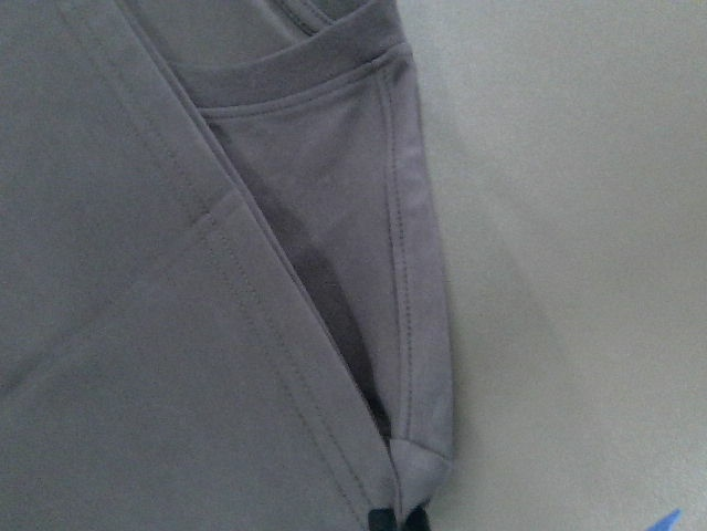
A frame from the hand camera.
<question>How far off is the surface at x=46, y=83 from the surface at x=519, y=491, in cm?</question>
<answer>I'd say 24.5 cm.</answer>
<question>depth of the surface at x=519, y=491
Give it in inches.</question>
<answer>Roughly 7.1 in.</answer>
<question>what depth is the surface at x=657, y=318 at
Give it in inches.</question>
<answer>I'd estimate 7.0 in.</answer>
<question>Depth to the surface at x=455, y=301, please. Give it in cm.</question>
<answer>It's roughly 18.4 cm from the lens.</answer>
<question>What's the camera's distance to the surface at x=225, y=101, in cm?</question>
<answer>Estimated at 20.0 cm.</answer>
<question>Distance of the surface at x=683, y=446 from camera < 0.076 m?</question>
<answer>nope</answer>
